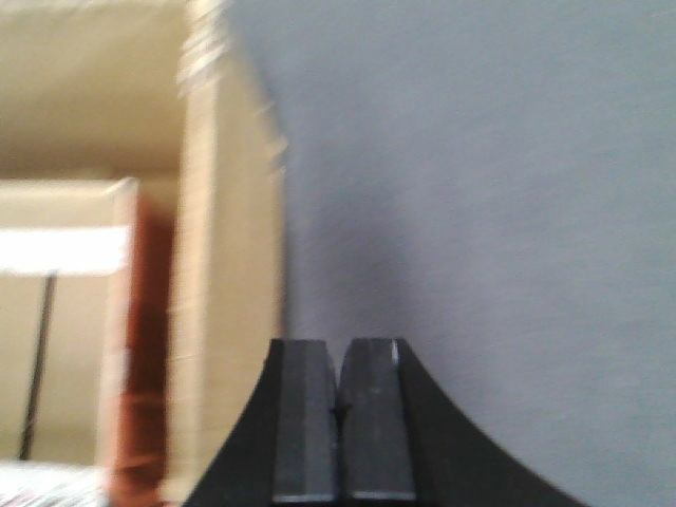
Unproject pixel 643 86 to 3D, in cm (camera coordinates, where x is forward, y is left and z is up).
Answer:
(42.6, -24.7, 12.2)

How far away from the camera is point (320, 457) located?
7.9cm

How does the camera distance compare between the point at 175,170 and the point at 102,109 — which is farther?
the point at 175,170

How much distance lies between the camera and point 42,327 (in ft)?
1.297

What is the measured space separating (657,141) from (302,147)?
0.279 m

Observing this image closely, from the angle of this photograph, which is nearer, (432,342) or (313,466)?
(313,466)

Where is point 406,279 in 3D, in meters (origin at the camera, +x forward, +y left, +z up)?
(0.394, -0.052, -0.032)

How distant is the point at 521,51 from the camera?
44.3 centimetres

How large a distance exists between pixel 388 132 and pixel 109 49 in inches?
8.49

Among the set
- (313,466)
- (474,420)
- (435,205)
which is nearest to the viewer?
(313,466)

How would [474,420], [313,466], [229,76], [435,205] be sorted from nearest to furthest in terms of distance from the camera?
[313,466] → [229,76] → [474,420] → [435,205]

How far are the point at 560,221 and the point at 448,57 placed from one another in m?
0.166

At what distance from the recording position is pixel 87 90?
338 mm

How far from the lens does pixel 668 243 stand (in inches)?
15.24

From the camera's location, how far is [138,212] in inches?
10.98

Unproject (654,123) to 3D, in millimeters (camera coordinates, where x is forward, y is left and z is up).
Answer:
(416, -250, 89)

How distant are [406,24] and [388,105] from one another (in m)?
0.080

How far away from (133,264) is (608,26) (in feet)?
1.384

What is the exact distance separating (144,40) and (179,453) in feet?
0.722

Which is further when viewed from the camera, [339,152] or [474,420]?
[339,152]

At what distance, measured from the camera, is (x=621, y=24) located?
0.444 metres

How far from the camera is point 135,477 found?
25.0 cm

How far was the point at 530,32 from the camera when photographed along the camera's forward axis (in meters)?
0.448
